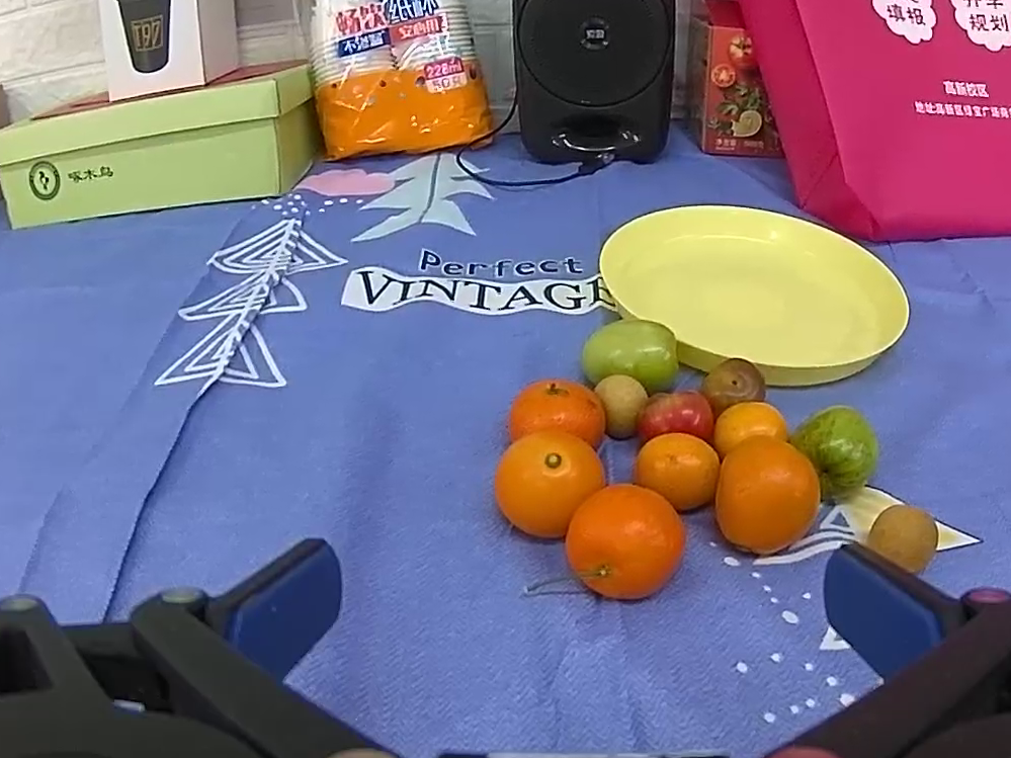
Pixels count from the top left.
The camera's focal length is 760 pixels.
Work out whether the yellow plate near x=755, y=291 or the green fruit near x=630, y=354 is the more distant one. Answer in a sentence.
That would be the yellow plate.
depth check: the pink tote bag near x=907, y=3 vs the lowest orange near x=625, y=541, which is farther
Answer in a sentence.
That's the pink tote bag.
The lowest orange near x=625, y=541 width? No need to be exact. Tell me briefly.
About 4 cm across.
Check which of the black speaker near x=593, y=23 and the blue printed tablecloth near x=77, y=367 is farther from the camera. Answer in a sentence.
The black speaker sits farther back.
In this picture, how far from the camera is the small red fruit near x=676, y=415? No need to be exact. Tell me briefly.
34 cm, roughly.
